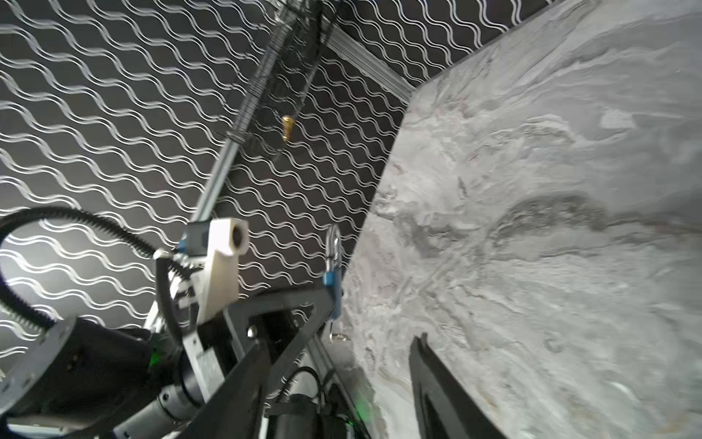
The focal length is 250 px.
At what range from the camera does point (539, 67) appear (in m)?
0.370

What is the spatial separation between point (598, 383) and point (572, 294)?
0.070 metres

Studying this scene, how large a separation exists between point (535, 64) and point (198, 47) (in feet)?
2.207

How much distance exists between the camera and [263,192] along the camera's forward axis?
2.107ft

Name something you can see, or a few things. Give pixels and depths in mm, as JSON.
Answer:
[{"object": "padlock", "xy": [332, 279], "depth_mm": 193}]

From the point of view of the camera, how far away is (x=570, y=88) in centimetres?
31.8

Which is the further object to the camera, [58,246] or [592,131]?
[58,246]

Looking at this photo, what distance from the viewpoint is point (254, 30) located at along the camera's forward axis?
24.11 inches

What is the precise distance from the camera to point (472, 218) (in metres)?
0.378

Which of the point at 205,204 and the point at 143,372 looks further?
the point at 205,204

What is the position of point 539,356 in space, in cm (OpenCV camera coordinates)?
(20.3, 13.6, 24.7)

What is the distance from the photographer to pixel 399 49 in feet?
2.145

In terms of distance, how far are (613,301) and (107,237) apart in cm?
79.2

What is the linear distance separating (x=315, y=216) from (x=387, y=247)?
9.41 inches

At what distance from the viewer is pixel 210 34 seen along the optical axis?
22.68 inches

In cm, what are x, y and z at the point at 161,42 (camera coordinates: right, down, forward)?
(-38.9, -35.2, 54.0)

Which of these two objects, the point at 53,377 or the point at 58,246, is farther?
the point at 58,246

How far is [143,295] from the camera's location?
548mm
